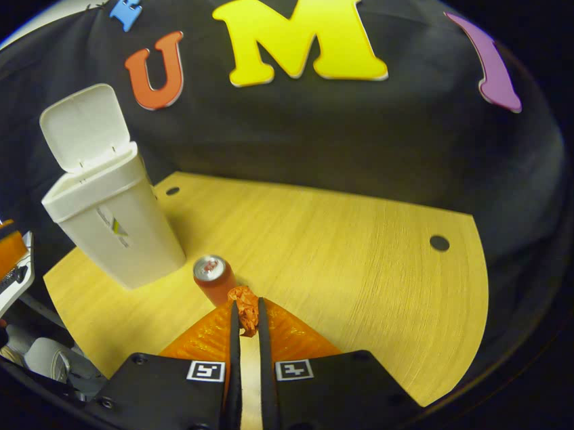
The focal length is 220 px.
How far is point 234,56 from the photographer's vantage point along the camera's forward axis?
1.207 feet

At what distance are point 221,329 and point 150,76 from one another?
2.587 ft

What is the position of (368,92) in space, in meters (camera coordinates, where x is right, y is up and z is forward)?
(0.179, 0.275, 0.352)

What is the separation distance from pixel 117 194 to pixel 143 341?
0.314 metres

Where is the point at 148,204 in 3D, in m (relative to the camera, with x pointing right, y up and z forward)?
(-0.231, 0.019, 0.311)

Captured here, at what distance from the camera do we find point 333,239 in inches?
18.94

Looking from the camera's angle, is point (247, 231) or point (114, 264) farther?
point (247, 231)

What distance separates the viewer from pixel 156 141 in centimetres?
67.0

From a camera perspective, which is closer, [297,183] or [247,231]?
[247,231]

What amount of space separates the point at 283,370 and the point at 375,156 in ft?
1.668

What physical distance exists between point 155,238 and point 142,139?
60.4 cm

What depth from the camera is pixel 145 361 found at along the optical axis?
2.09 inches

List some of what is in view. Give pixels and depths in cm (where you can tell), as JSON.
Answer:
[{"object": "pop can", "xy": [212, 277]}, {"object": "table", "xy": [356, 267], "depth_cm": 41.4}, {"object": "garbage bin", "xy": [112, 226], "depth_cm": 27.0}, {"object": "crumpled paper", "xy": [245, 303], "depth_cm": 13.8}]

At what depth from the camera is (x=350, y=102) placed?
385 millimetres

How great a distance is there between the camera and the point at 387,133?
0.410 metres

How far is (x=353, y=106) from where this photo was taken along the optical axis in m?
0.390

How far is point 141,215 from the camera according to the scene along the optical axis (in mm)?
305

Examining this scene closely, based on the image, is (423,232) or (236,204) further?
(236,204)
